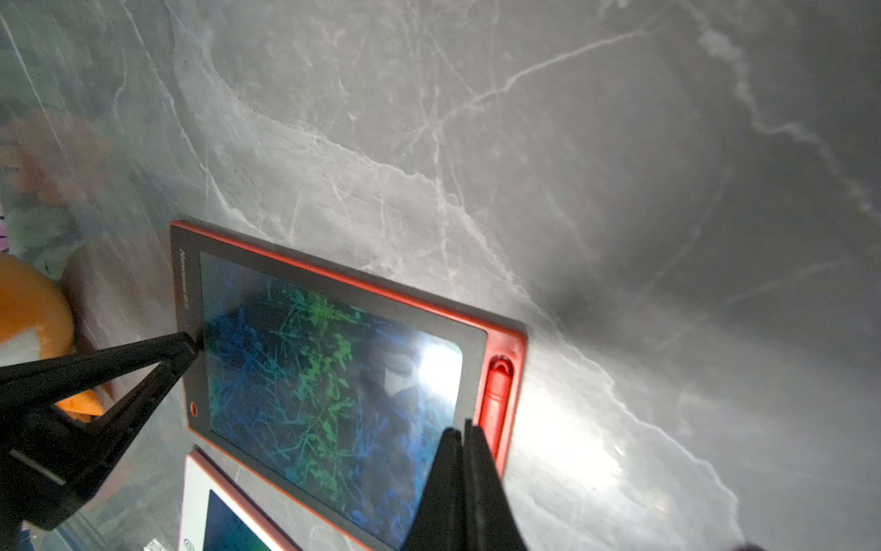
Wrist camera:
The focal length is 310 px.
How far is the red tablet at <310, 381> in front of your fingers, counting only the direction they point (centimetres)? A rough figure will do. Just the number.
6
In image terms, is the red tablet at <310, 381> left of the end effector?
yep
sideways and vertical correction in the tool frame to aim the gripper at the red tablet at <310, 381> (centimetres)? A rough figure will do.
7 left, 3 down
